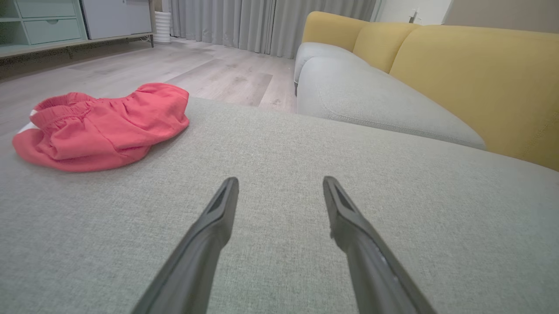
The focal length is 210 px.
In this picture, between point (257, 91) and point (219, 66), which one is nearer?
point (257, 91)

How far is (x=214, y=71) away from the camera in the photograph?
6.663 ft

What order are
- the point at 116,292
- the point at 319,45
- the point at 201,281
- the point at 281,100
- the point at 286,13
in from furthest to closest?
the point at 286,13 > the point at 319,45 > the point at 281,100 > the point at 116,292 > the point at 201,281

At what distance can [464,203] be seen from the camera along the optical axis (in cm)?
25.5

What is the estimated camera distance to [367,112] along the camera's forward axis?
2.044ft

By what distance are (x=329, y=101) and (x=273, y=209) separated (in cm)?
55.2

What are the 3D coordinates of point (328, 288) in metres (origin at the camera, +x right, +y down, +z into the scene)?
(0.037, 0.092, 0.160)

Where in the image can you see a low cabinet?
(44, 26)

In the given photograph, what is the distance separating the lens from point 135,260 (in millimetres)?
155

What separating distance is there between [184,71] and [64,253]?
2078 mm

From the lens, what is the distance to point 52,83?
1.259 metres

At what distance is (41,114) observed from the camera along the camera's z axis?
0.215 metres

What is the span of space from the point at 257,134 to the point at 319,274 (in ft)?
0.697

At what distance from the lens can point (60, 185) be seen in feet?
0.644

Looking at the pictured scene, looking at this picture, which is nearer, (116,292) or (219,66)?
(116,292)

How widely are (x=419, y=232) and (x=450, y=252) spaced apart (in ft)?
0.103

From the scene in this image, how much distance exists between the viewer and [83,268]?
0.145 metres

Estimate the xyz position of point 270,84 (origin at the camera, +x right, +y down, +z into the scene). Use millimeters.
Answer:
(-87, -760, 1965)
